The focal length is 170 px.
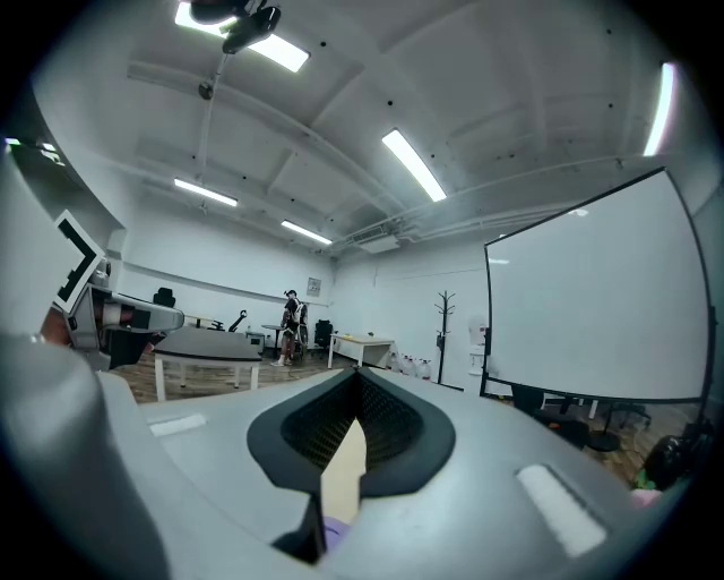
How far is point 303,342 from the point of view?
381.4 centimetres

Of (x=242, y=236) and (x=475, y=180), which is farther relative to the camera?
(x=242, y=236)

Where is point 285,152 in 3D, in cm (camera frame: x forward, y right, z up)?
(220.0, -115.2, 209.6)

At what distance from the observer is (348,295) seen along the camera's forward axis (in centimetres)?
490.2

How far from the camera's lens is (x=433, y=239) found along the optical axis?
11.127 feet

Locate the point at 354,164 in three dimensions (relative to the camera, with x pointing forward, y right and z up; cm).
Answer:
(227.7, -5.7, 180.4)

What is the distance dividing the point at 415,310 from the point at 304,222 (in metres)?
3.051

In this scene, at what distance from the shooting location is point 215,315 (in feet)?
10.705

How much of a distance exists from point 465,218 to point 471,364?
2.548m

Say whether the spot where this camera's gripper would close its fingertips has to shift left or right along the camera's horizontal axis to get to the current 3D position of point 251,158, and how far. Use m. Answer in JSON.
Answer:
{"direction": "left", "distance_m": 1.784}

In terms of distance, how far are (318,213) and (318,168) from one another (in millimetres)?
1303

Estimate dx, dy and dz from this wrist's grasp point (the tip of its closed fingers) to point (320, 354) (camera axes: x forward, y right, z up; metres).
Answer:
(4.553, -1.074, -1.931)

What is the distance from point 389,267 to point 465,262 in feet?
5.718

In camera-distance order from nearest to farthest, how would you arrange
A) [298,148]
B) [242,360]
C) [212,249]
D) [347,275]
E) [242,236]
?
[242,360] → [298,148] → [212,249] → [242,236] → [347,275]

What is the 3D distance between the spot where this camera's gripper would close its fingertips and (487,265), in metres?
1.258

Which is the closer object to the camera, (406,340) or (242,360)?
(242,360)

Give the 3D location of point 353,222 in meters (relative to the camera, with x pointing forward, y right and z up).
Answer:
(4.008, -0.119, 1.503)

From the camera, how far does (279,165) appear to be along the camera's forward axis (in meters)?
2.451

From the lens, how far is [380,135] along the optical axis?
76.76 inches

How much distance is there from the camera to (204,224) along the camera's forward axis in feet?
10.227

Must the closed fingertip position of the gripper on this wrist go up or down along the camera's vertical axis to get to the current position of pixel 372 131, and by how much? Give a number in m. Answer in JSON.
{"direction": "up", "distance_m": 2.169}

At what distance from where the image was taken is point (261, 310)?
404.6 cm

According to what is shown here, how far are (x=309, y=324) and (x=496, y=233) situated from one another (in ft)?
16.533

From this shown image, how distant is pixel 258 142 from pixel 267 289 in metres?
3.320

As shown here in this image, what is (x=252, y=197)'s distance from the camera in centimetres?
281.9

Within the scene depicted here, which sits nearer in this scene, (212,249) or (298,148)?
(298,148)

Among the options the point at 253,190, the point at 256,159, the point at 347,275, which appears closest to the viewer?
the point at 256,159
